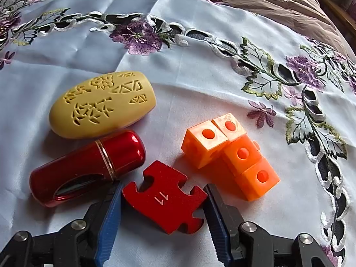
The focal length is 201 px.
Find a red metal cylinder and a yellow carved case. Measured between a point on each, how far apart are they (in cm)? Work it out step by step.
Red metal cylinder: pixel (87, 168), depth ≈ 10.1 cm
Yellow carved case: pixel (103, 102), depth ≈ 11.9 cm
Gap in the image plane ≈ 3.8 cm
Depth gap = 11.9 − 10.1 = 1.8 cm
Distance = √(gap in the image plane² + depth gap²) = √(3.8² + 1.8²) = 4.2 cm
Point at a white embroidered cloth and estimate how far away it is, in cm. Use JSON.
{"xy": [100, 44], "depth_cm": 18.0}
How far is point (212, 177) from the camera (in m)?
0.130
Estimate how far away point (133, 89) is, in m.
0.129
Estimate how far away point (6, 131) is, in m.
0.125
